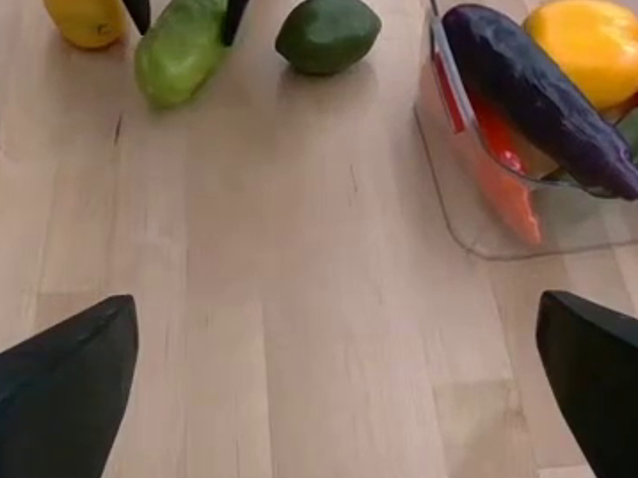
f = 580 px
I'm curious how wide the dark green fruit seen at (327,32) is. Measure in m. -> 0.065m.
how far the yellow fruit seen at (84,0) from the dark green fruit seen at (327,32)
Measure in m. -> 0.181m.
